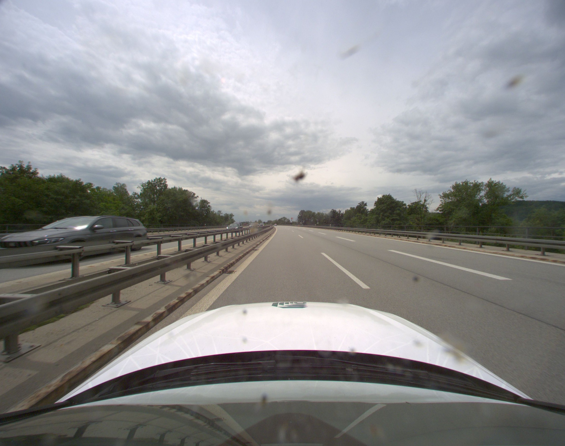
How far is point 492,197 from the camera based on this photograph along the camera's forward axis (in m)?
56.8

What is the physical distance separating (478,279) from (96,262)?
1023cm

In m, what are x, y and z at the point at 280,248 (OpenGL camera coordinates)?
(-0.36, -1.59, -12.53)

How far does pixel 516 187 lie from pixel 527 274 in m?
73.7

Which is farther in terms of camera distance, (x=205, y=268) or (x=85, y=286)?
(x=205, y=268)

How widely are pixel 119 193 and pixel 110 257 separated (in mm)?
65952

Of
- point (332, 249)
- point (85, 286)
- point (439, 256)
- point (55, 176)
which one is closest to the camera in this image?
point (85, 286)

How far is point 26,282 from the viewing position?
145 inches

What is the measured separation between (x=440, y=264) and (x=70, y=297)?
896 centimetres

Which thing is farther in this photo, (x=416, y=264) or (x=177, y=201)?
(x=177, y=201)

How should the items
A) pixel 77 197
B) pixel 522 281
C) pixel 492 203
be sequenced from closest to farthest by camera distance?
pixel 522 281 < pixel 77 197 < pixel 492 203

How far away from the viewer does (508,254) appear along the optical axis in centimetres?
877

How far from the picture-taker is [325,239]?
18.6 meters

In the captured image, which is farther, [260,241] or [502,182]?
[502,182]

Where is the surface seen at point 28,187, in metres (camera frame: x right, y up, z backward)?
(-30.13, 3.99, -24.70)

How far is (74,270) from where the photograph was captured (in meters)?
4.68

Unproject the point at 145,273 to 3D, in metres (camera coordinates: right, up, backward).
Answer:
(-2.51, -0.92, -3.77)

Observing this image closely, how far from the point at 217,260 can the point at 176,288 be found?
321 cm

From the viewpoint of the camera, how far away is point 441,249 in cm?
1100

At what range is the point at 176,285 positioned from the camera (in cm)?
467

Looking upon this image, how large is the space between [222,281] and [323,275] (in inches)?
108

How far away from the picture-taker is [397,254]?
9.18 meters

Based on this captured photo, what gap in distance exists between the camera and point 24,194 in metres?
24.0
